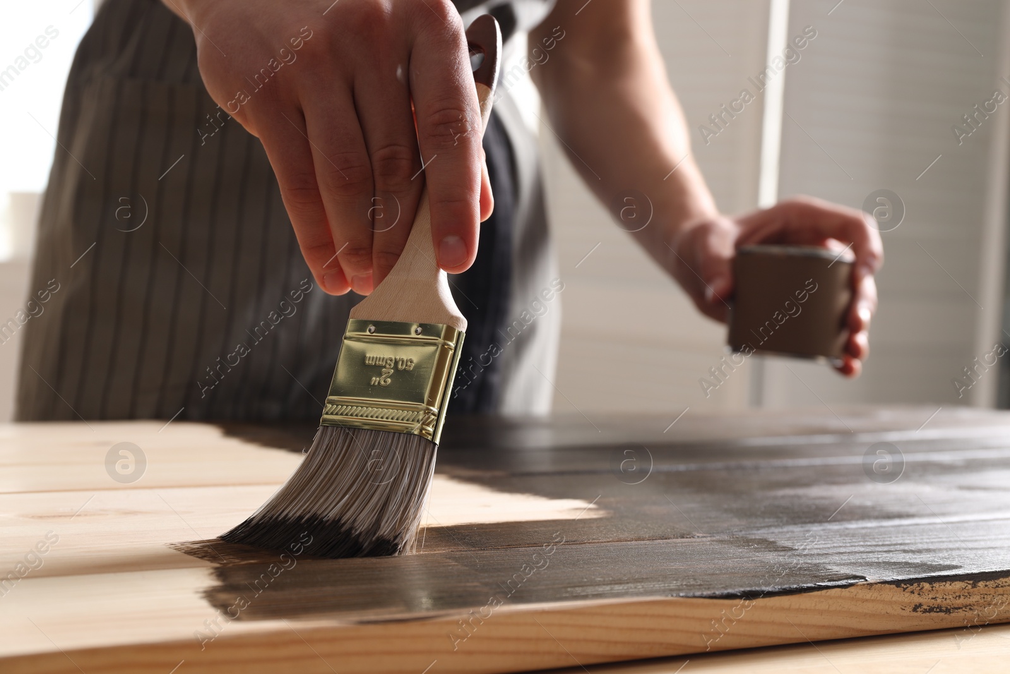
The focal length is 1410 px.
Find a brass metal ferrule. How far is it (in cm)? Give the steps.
Location: (394, 377)
Edges: (323, 407), (462, 345)
Size in the image = sqrt((462 - 323)^2 + (407 - 345)^2) = 152 px
True size: about 6.2 cm
Distance from the camera = focal length * true size / size in the image = 1410 * 6.2 / 152 = 57.5 cm
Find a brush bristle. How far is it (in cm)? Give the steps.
Location: (348, 495)
Edges: (230, 542), (433, 463)
Size in the image = sqrt((433 - 230)^2 + (542 - 463)^2) = 218 px
True size: about 9.0 cm
Distance from the camera = focal length * true size / size in the image = 1410 * 9.0 / 218 = 58.2 cm
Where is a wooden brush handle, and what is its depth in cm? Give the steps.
Location: (417, 258)
Edges: (402, 321), (496, 21)
Size in the image = sqrt((496 - 402)^2 + (321 - 21)^2) = 314 px
True size: about 13.3 cm
Distance from the camera = focal length * true size / size in the image = 1410 * 13.3 / 314 = 59.7 cm
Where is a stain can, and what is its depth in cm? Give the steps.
Location: (791, 301)
Edges: (730, 309), (851, 293)
Size in the image = sqrt((851 - 730)^2 + (309 - 293)^2) = 122 px
True size: about 7.8 cm
Distance from the camera = focal length * true size / size in the image = 1410 * 7.8 / 122 = 90.1 cm
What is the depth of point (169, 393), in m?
0.940
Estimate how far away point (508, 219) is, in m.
1.051
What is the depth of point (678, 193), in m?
1.087
